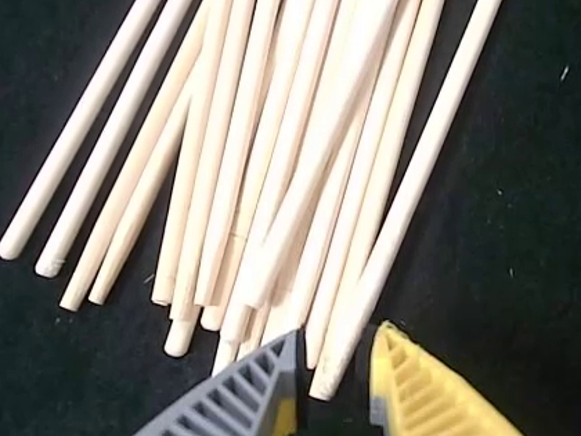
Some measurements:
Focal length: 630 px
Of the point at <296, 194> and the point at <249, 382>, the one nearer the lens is the point at <249, 382>.
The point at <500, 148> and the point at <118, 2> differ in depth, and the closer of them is the point at <500, 148>.
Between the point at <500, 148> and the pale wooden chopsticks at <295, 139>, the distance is 0.049m.
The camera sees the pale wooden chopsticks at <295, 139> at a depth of 0.156m.
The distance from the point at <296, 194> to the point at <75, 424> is 0.078m.
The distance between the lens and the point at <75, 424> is 0.156m.
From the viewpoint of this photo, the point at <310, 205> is 0.151m away.
